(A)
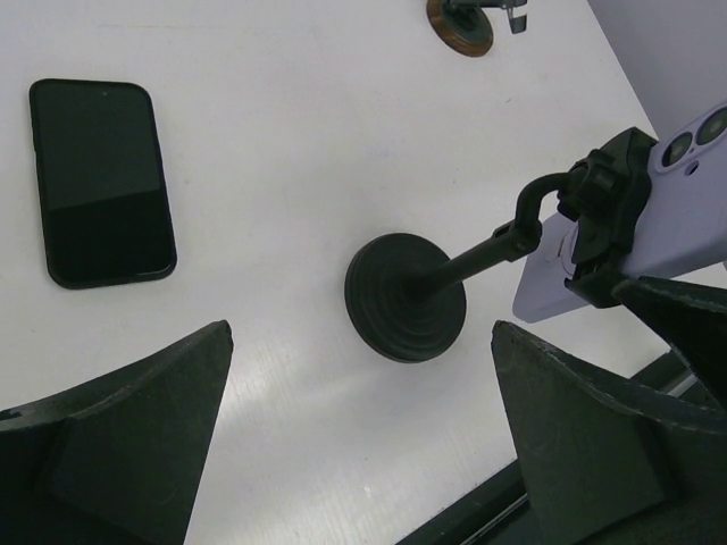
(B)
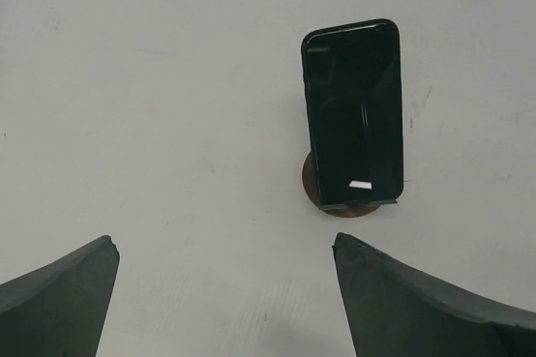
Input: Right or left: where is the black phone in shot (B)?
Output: Right.
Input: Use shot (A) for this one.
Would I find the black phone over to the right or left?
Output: Left.
